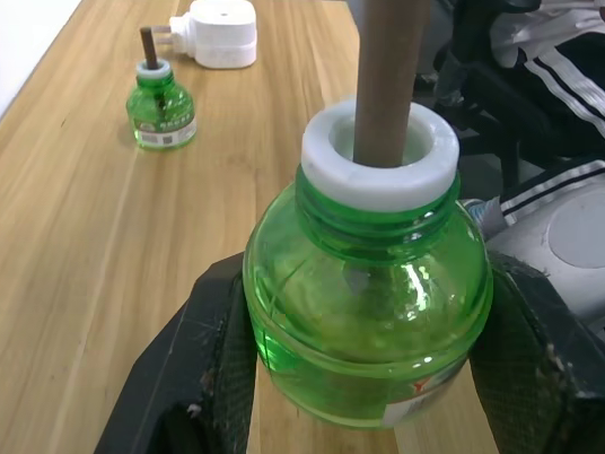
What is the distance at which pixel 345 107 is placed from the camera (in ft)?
0.23

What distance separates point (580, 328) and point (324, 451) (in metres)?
0.13

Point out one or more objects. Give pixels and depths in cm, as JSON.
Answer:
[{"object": "small green plastic liquid bottle", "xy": [367, 293], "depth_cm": 6.6}]

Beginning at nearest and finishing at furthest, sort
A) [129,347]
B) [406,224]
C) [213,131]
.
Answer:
1. [406,224]
2. [129,347]
3. [213,131]

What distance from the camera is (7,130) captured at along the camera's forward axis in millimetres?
285

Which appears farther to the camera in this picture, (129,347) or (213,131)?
(213,131)

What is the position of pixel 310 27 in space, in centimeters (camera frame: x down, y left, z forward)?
(-19.2, -0.8, 42.5)

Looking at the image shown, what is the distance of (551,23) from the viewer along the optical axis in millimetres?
795

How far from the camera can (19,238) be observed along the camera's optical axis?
0.23m

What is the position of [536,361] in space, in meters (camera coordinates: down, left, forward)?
(0.019, -0.033, 0.062)

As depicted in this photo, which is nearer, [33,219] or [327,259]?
[327,259]

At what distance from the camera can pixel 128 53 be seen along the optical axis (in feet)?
1.20

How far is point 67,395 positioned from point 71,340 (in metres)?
0.02

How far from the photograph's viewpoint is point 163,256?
0.734 ft

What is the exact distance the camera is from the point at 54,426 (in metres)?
0.17

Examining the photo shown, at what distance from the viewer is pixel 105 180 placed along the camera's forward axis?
0.26m

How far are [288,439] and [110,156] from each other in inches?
7.73

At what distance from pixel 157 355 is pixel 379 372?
0.03 metres
